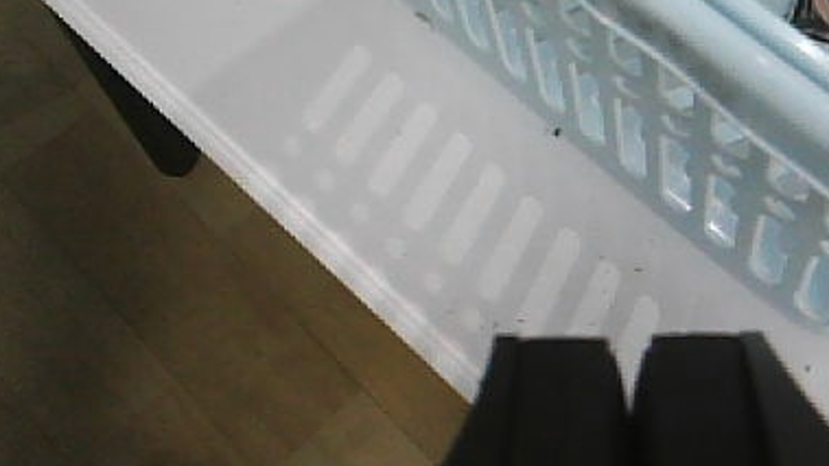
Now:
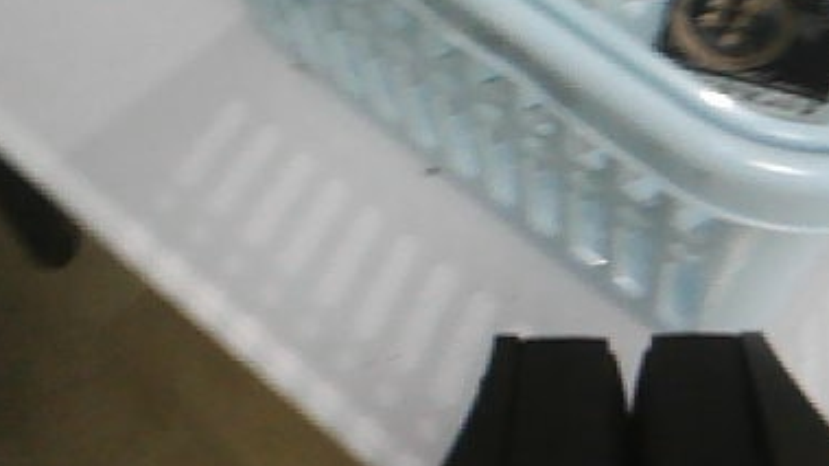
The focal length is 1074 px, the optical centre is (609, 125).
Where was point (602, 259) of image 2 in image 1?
[734, 241]
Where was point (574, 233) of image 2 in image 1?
[708, 212]
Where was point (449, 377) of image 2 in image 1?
hidden
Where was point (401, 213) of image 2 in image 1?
[520, 173]
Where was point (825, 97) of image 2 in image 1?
out of view
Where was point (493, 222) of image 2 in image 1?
[614, 189]
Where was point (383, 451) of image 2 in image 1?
hidden
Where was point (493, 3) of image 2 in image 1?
out of view
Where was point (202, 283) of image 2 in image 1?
[320, 231]
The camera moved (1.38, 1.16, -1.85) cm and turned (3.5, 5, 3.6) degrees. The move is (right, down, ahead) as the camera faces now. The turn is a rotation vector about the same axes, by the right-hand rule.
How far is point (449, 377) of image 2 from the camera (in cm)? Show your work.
Match in image 1: hidden, so can't triangulate
Depth by eye: about 38.2 cm
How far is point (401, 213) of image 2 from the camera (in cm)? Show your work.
Match in image 1: (520, 173)
Lens distortion: small
Corrected for the turn = (520, 173) rotated by (-3.5, -5, -3.6) degrees = (429, 248)
Parallax in y = 248 - 213 = 35 px
Pixels from centre = 248 - 125 = 123 px
Depth = (focal length * move down - pixels from centre * move ahead) / parallax = (1074 * 1.16 - 123 * (-1.85)) / 35 = (1245.84 - (-227.55)) / 35 = 1473.39 / 35 = 42.1 cm
